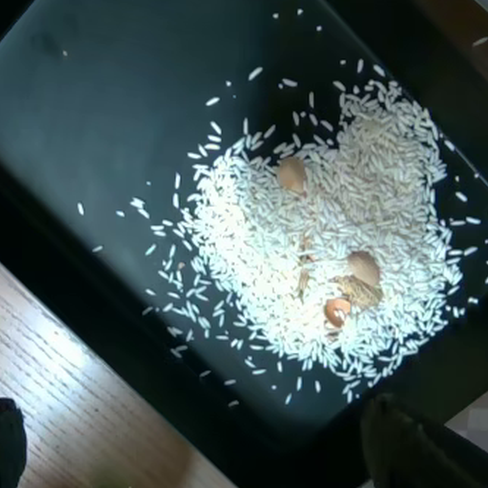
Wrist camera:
<question>Which side of the fingers is the black tray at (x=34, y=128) on, and how far over? Measure in cm. Just the number. Positive means right.</question>
<answer>-7.4</answer>
<question>Going 35 cm along the direction the fingers point: short of the black tray still?</question>
<answer>no</answer>
<question>How much should the hand move up or down, in its own frame, to line up with the black tray? Measure in cm. Just the number. Use signs: + is up.</question>
<answer>2.6</answer>
